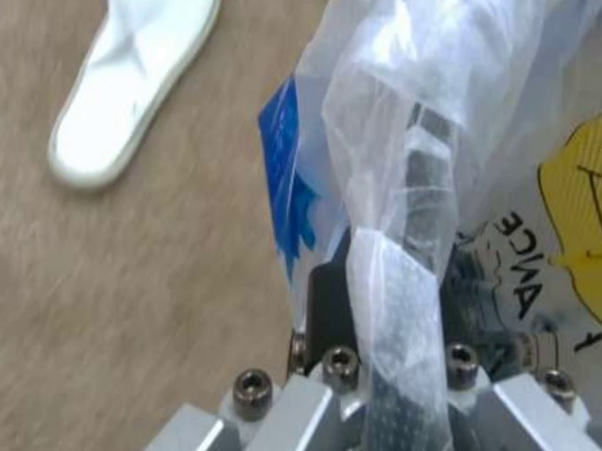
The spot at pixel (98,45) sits 0.499 meters from the camera.
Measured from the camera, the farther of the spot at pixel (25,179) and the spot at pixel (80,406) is the spot at pixel (25,179).
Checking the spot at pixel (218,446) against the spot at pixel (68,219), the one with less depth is the spot at pixel (218,446).
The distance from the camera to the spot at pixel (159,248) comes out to 0.446 meters.
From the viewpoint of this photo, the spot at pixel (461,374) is 0.097 meters away.
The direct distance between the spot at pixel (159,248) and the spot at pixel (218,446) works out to 0.386 meters.
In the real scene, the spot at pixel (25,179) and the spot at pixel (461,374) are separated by 0.486 meters, point to point.
